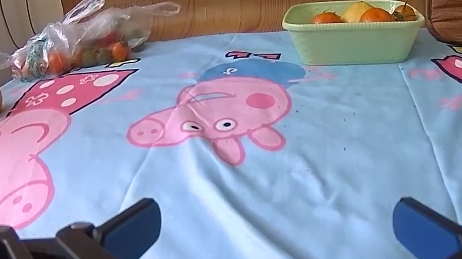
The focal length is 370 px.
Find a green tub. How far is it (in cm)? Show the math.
Location: (353, 40)
Endpoints: (290, 34), (418, 30)
Apparent size = sqrt((418 - 290)^2 + (34 - 30)^2) = 128 px
Actual size: about 15.1 cm
Distance from the camera = focal length * actual size / apparent size = 370 * 15.1 / 128 = 43.6 cm
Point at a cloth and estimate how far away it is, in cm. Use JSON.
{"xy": [273, 152], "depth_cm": 29.2}
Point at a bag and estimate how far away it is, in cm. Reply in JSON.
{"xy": [83, 40], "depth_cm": 54.0}
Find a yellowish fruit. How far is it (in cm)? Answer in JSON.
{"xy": [356, 10], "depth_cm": 45.3}
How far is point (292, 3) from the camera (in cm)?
64.4
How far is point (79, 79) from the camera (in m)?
0.501
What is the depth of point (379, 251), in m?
0.198
